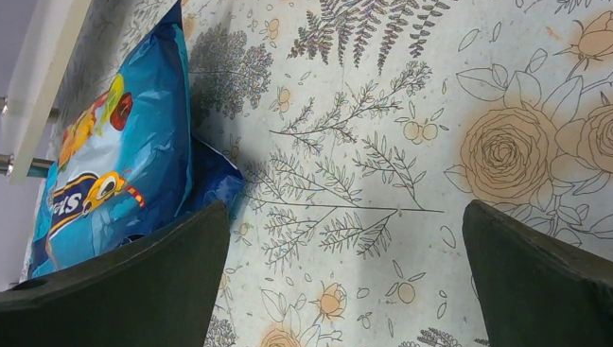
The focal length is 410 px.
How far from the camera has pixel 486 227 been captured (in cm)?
11.9

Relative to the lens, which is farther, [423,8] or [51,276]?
[423,8]

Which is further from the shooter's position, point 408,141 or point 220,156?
point 220,156

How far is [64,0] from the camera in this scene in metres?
0.483

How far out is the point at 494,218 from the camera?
11.5 cm

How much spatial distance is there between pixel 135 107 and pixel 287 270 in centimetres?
14.7

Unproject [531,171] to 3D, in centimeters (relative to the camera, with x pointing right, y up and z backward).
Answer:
(8.9, 0.1, -15.3)

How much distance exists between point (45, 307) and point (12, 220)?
0.785m

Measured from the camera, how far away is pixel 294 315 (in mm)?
238

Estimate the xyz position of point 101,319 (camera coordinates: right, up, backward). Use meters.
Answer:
(-0.037, -0.026, -0.078)

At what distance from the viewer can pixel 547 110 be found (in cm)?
15.2

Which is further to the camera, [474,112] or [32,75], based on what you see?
[32,75]

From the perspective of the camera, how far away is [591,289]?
0.067 meters

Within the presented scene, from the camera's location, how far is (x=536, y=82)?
0.156 metres

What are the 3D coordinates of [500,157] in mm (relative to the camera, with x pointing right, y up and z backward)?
(81, 7, -163)

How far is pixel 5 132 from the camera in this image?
60.8cm

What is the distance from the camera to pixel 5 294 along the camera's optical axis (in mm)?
72

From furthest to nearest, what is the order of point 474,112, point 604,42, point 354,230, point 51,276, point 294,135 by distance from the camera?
1. point 294,135
2. point 354,230
3. point 474,112
4. point 604,42
5. point 51,276

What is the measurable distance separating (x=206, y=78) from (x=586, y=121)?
0.290 m

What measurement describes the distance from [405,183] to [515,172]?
5.3 centimetres

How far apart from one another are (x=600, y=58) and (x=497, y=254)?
9.1cm

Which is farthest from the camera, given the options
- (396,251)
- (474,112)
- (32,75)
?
(32,75)
